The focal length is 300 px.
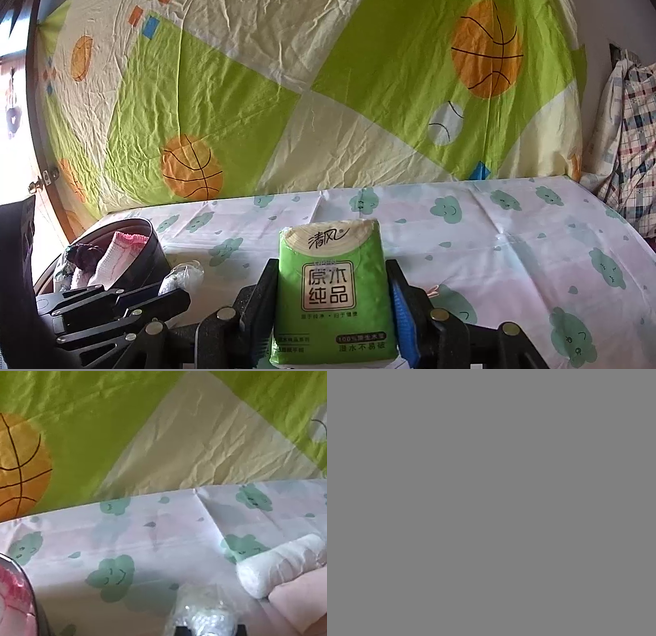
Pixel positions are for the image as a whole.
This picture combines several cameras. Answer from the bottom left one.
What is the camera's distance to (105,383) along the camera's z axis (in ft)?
1.032

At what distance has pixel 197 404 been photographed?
14.26 inches

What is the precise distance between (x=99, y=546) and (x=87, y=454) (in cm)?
12.4

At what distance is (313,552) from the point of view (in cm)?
21.3

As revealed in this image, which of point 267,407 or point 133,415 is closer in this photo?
point 133,415

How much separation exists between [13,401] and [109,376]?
113 mm

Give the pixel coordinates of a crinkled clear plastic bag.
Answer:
(204, 631)

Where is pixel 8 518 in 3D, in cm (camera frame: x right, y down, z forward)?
(-21.7, 1.2, 37.1)

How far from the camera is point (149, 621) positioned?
0.656ft

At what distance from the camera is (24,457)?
332 mm

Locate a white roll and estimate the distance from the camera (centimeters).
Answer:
(281, 564), 20.5 centimeters

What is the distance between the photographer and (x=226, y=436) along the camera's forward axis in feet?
1.293

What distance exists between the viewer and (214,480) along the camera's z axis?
42.1 cm

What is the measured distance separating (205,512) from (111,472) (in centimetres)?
13.5

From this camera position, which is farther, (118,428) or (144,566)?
(118,428)

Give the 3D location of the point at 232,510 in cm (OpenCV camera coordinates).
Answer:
(8.3, 0.7, 34.8)

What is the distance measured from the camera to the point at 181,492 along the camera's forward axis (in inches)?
15.63

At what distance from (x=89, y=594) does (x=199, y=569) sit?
0.097m

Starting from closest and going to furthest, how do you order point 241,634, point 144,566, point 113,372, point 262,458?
point 241,634, point 144,566, point 113,372, point 262,458
